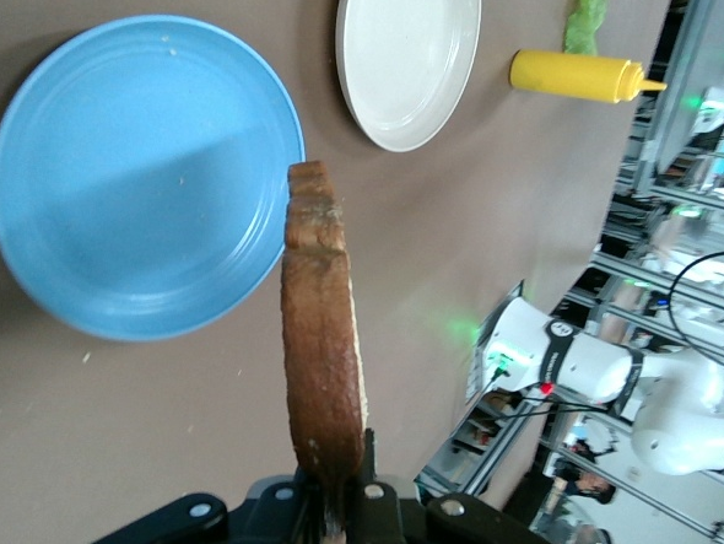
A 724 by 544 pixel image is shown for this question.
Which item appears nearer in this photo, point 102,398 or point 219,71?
point 219,71

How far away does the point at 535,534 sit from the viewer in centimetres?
9.8

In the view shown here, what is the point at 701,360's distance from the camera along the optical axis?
82.2 centimetres

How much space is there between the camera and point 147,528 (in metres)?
0.102

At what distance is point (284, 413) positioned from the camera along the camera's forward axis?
20.34 inches

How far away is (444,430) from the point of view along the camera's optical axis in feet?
3.235

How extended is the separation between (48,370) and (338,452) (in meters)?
0.263

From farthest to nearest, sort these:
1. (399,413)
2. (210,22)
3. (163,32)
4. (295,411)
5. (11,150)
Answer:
1. (399,413)
2. (210,22)
3. (163,32)
4. (11,150)
5. (295,411)

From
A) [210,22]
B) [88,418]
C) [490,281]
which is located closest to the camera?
[210,22]

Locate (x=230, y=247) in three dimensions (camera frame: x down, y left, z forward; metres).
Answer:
(-0.019, 0.101, 0.365)

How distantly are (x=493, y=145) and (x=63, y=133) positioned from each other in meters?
0.553

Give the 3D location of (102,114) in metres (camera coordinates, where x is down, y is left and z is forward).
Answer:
(-0.088, 0.145, 0.266)

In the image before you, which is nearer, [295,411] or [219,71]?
[295,411]

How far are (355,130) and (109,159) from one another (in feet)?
0.734

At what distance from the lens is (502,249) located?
860mm

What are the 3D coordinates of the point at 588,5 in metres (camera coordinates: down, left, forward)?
(-0.395, -0.336, 0.696)

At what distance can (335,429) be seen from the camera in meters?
0.121

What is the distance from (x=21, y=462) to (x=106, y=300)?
0.123 metres

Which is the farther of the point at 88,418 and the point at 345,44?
the point at 345,44

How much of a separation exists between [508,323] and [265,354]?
2.043 feet

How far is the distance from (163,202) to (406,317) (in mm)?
412

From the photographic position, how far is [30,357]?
0.953ft

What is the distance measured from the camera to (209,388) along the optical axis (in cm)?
41.7
